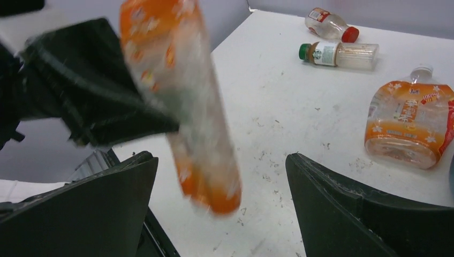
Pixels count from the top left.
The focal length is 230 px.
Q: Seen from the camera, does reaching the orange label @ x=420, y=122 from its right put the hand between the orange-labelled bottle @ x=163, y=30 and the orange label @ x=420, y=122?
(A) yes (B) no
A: B
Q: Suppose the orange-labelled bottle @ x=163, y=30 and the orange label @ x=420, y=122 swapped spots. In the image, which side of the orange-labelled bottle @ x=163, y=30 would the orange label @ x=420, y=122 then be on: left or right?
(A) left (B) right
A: A
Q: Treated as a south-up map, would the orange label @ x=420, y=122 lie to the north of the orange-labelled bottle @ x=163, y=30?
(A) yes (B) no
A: A
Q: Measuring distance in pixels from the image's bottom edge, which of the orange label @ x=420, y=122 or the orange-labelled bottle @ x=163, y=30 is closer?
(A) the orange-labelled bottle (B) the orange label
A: B
